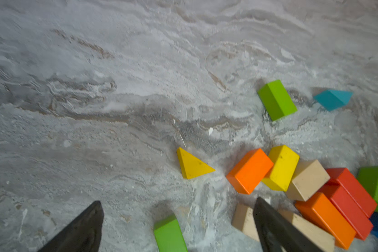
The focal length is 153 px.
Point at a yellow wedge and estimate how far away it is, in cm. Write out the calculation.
Pixel: (191, 165)
Endpoints: (184, 178), (197, 158)
Size in the image = sqrt((197 - 184)^2 + (178 - 158)^2) = 24 px
Physical size: about 3.0 cm
Depth = focal length * physical size / size in the image = 153 * 3.0 / 24 = 19.1 cm
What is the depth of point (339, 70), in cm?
33.8
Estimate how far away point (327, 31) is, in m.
0.38
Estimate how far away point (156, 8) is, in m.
0.32
